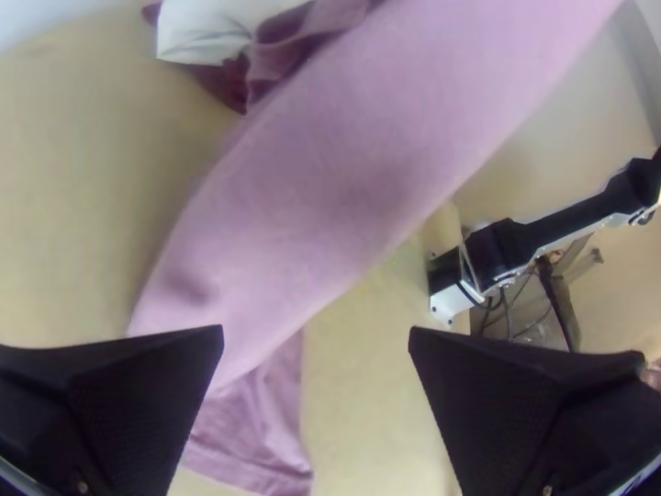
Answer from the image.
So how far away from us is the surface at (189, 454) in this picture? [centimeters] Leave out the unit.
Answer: 16.4
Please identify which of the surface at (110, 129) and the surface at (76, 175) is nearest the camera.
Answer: surface at (76, 175)
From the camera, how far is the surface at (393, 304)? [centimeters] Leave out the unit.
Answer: 36.2
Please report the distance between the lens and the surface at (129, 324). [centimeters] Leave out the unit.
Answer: 18.1
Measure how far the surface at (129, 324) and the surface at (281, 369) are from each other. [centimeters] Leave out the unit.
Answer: 12.3
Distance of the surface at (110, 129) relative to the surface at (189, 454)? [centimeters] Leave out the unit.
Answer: 28.4
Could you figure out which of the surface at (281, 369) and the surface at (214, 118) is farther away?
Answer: surface at (214, 118)
